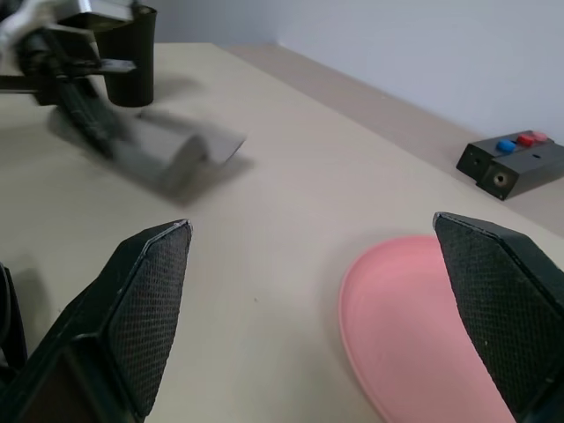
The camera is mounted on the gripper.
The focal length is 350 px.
- Please tell me the depth of the point at column 312, row 367 as seen from the camera. (in centimetres)
= 21.6
- Please tell me the depth of the point at column 536, row 298 as seen from the camera. (in centimetres)
= 6.2
- Please tell me the depth of the point at column 313, row 337 as seen from the camera. (in centimetres)
= 23.4
- Please tell me the depth of the point at column 159, row 92 as seen from the camera. (in centimetres)
= 52.7
- Please tell me the depth of the point at column 319, row 365 as seen from the camera. (in centimetres)
= 21.9
- Please tell me the depth of the point at column 285, row 41 as seen from the camera. (in centimetres)
= 85.6
